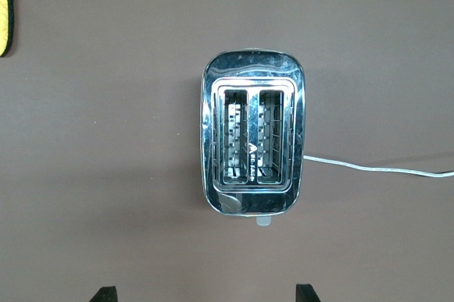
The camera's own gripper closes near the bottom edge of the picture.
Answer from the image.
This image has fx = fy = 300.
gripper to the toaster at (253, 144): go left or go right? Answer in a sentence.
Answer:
To line up with the toaster at (253, 144), the gripper must shift right.
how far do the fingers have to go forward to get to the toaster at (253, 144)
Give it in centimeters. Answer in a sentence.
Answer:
Along where the gripper points, the separation between its tips and the toaster at (253, 144) is 30.0 cm.
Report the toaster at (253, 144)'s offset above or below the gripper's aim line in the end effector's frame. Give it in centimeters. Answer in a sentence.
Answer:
The gripper's vertical error to the toaster at (253, 144), expressed in its own frame, is 7.9 cm up.
